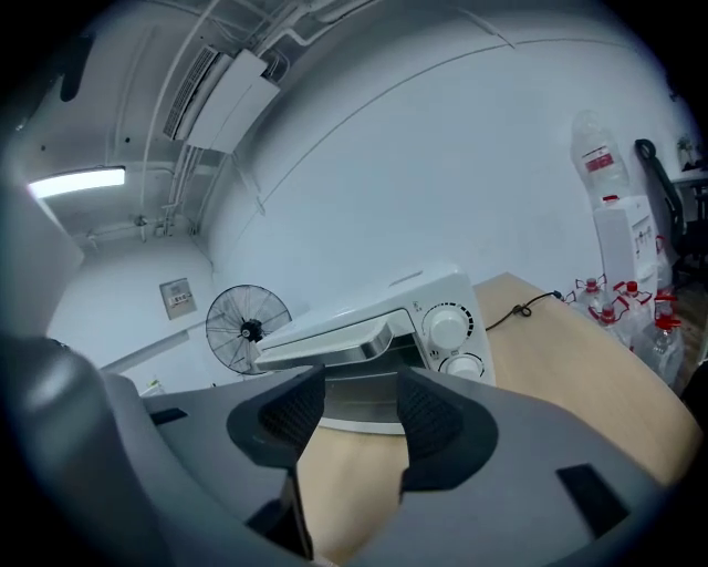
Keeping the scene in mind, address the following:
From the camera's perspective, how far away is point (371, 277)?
113.9cm

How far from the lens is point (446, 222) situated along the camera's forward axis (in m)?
0.86

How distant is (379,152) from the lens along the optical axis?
915 millimetres

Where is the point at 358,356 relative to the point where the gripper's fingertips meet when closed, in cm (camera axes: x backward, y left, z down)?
(-5.6, -1.0, 1.9)

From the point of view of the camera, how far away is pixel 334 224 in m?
1.17

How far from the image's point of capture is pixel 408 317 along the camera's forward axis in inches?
7.04

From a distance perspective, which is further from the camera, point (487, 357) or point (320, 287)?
point (320, 287)

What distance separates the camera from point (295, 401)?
67 millimetres

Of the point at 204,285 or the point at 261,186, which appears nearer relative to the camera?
the point at 261,186

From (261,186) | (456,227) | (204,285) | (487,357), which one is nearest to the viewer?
(487,357)

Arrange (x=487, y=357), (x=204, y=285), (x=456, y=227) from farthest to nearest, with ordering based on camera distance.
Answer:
(x=204, y=285) > (x=456, y=227) > (x=487, y=357)

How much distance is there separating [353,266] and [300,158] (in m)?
1.05

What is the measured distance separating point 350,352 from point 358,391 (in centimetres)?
17.1

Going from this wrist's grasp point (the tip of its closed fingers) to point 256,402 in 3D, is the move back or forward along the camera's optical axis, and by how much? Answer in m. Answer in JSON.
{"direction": "back", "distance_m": 0.057}

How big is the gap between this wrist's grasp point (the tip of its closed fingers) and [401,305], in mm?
96

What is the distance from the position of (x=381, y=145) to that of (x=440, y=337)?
1.22 meters

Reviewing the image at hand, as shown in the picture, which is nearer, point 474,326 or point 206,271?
point 474,326

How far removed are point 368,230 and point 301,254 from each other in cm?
63.6

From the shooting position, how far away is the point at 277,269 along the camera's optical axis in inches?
61.31

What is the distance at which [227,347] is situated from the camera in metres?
1.18

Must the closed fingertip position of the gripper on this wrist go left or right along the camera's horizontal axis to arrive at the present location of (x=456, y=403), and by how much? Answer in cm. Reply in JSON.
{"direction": "right", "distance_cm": 4.7}

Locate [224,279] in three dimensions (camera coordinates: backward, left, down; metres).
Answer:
(-2.187, 2.047, -0.085)

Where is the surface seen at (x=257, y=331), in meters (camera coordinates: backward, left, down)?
(-1.277, 0.847, 0.398)

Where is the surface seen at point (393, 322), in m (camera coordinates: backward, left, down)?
(-0.186, -0.042, 0.043)

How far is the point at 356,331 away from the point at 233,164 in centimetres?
249.1

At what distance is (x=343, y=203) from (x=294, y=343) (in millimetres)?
1079

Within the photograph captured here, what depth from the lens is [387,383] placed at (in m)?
0.25
